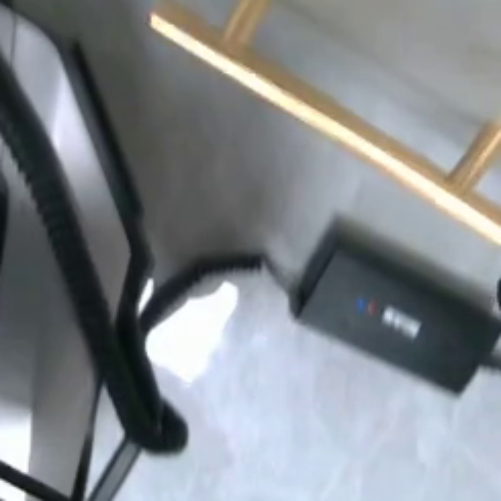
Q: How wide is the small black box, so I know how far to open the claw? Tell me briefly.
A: Approximately 11.1 cm.
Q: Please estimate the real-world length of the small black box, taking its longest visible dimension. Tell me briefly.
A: Around 22.3 cm, longest side.
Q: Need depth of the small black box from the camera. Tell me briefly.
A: I'd estimate 69.3 cm.
